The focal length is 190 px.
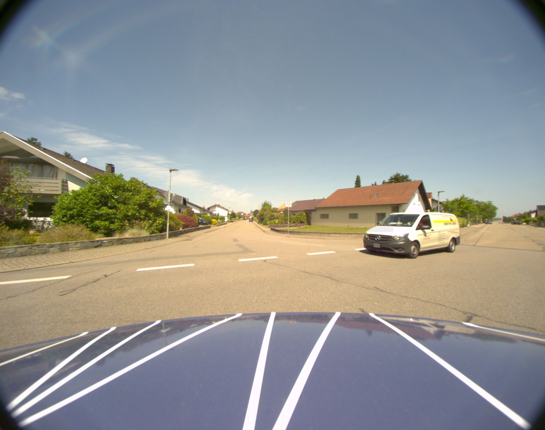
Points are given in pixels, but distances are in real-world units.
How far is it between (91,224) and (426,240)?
60.9ft

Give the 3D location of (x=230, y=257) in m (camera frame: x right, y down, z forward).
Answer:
(-1.81, 1.68, 7.96)

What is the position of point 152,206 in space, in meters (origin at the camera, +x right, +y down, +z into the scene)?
(-9.21, -0.79, 14.59)

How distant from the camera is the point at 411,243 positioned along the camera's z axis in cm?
721

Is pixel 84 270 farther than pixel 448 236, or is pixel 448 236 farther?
pixel 448 236

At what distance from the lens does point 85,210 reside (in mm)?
12381

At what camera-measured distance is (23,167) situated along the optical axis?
15.0 metres

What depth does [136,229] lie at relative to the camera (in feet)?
42.5

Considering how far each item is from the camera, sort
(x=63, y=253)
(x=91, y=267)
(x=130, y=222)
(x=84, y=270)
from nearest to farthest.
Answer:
(x=84, y=270) → (x=91, y=267) → (x=63, y=253) → (x=130, y=222)

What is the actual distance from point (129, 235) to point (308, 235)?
44.1ft

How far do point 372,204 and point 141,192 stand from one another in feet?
92.9

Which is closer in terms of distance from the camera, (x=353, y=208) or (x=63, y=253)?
(x=63, y=253)

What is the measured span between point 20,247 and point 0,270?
322 cm

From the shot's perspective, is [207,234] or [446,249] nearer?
[446,249]

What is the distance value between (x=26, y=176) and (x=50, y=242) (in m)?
7.77

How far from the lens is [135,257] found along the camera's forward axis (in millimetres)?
8428

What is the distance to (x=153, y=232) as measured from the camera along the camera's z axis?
1457 centimetres

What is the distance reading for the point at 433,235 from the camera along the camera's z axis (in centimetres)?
775

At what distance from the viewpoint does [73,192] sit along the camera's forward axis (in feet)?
48.8

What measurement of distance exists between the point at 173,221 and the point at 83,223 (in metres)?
5.64

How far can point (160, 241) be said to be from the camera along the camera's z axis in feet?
42.7

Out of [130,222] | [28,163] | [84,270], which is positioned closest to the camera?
[84,270]

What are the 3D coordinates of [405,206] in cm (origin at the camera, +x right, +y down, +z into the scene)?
(1822, -151, 2638)
